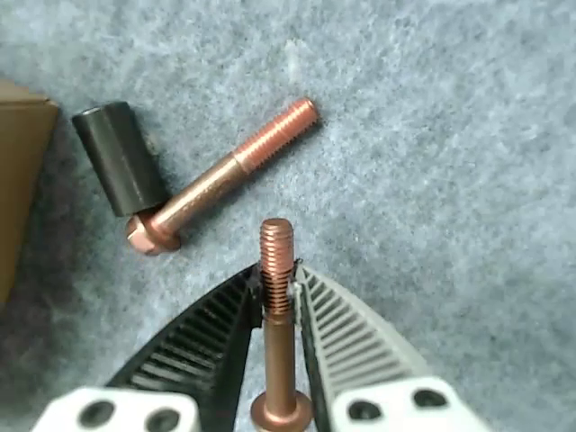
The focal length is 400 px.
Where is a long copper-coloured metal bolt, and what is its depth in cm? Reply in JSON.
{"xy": [150, 229], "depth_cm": 13.3}
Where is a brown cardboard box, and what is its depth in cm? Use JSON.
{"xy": [27, 112], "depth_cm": 12.2}
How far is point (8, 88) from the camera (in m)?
0.128
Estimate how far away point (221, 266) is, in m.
0.151
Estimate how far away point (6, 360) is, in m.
0.171
